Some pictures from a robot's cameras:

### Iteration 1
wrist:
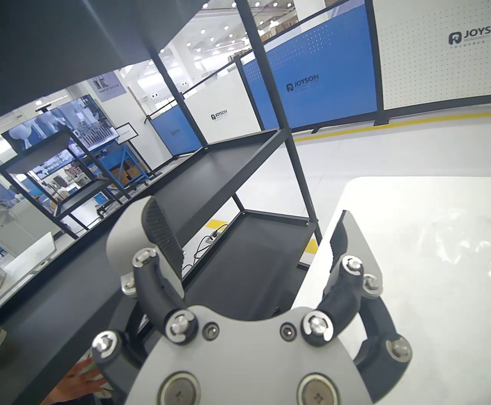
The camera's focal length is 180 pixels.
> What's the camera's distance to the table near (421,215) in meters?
0.25
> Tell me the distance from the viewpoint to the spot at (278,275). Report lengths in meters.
0.55
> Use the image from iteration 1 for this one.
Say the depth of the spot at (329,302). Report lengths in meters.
0.07
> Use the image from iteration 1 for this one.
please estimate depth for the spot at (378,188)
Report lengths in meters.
0.33

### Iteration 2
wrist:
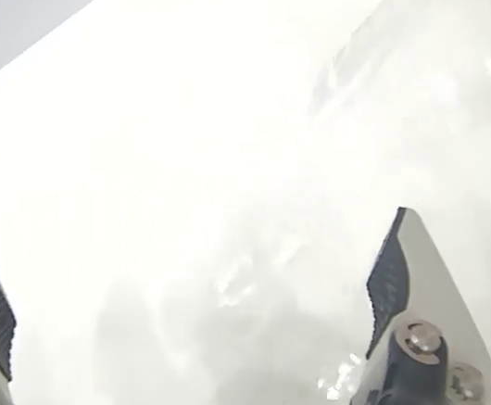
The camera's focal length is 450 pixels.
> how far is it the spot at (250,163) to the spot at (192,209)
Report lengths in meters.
0.03
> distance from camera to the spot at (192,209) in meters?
0.21
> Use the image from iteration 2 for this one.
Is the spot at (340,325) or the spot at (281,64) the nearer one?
spot at (340,325)

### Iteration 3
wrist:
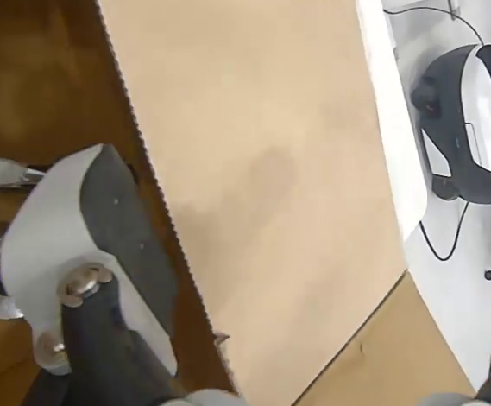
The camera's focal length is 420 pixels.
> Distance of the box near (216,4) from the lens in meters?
0.13
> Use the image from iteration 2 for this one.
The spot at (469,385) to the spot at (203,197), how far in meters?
0.14

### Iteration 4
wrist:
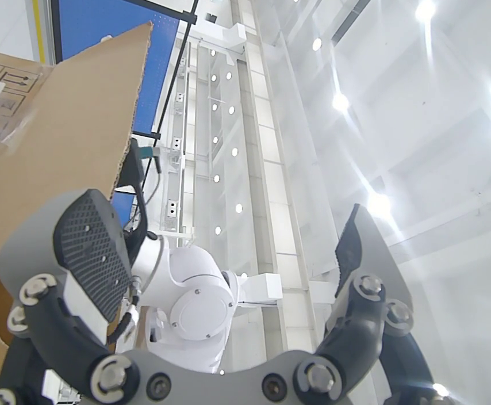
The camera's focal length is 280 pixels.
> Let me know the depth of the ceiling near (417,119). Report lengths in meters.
3.97
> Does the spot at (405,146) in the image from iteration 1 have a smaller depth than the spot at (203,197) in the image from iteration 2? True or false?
false
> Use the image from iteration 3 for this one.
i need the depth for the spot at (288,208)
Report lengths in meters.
0.16

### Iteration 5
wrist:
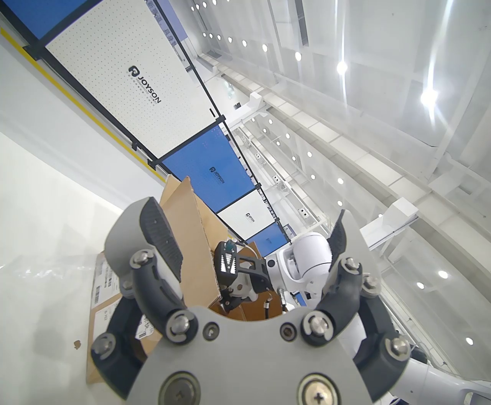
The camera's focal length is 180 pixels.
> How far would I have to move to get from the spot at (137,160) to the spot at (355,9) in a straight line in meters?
4.81
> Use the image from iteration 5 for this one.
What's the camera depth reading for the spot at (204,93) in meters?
2.12
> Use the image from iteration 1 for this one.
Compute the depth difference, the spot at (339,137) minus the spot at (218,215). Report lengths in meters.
0.28
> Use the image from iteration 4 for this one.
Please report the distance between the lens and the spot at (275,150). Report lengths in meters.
6.30
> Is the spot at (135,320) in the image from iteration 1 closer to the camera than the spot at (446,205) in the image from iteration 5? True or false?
true
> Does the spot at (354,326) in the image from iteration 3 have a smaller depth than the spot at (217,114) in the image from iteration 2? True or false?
true
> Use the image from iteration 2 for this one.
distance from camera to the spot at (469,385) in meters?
0.09
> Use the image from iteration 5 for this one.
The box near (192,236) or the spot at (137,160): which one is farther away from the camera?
spot at (137,160)
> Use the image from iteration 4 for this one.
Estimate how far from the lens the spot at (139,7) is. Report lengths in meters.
2.00
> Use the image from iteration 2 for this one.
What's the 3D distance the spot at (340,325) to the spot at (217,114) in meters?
0.12
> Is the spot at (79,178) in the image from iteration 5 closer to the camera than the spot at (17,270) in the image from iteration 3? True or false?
false
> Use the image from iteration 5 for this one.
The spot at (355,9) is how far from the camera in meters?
3.19
